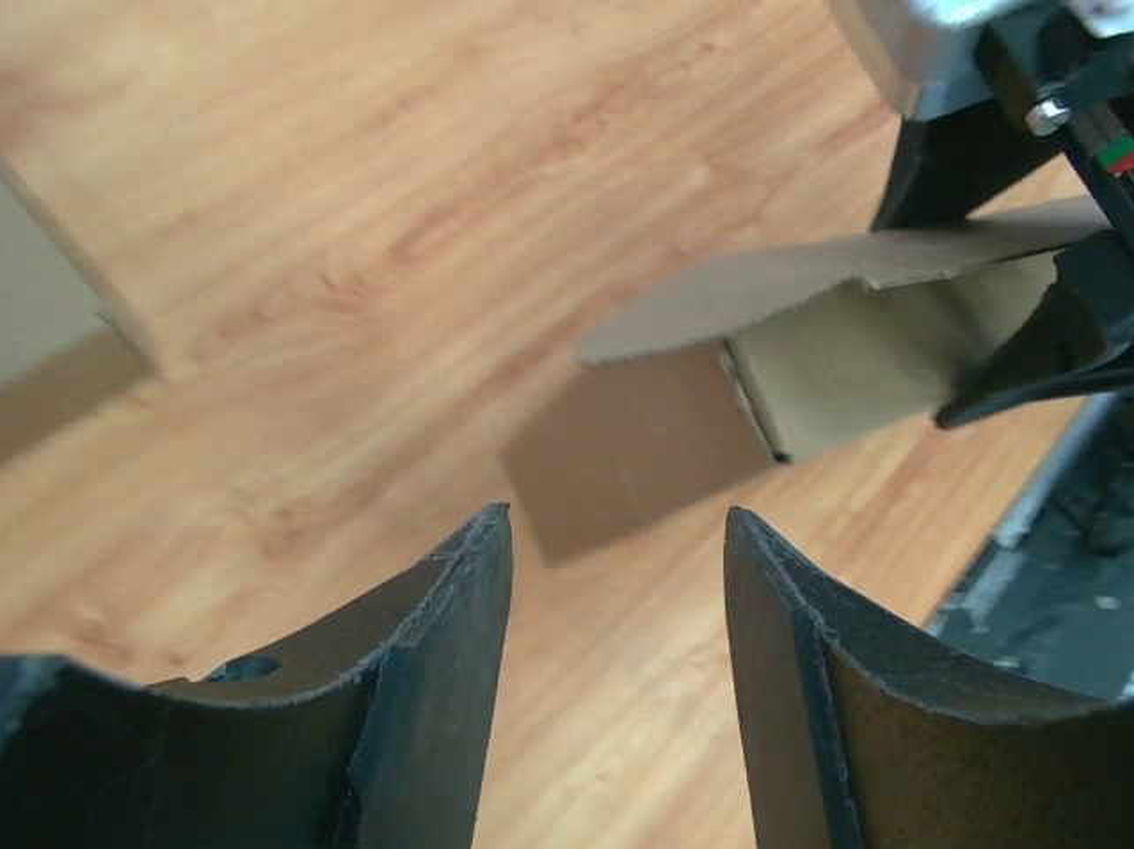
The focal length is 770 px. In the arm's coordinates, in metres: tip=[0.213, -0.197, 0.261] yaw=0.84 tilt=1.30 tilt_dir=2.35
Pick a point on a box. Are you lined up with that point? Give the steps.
Box: pixel (795, 345)
Where the gripper would land if lowered vertically: (511, 666)
Error right in the picture: about 0.059 m
Error up in the picture: about 0.066 m
Picture right, in the arm's axes = (cos(yaw), sin(yaw)) = (cos(0.84), sin(0.84)) = (0.667, 0.745)
Picture up, in the arm's axes = (-sin(yaw), cos(yaw)) = (-0.745, 0.667)
Move = error right * picture right + error up * picture up = 0.059 * (0.667, 0.745) + 0.066 * (-0.745, 0.667) = (-0.010, 0.088) m
Target = tip + move = (0.213, -0.197) + (-0.010, 0.088) = (0.203, -0.109) m
Length of the move = sqrt((-0.010)^2 + 0.088^2) = 0.089 m
Lined up (within 0.02 m)? 0.089 >= 0.02, so no
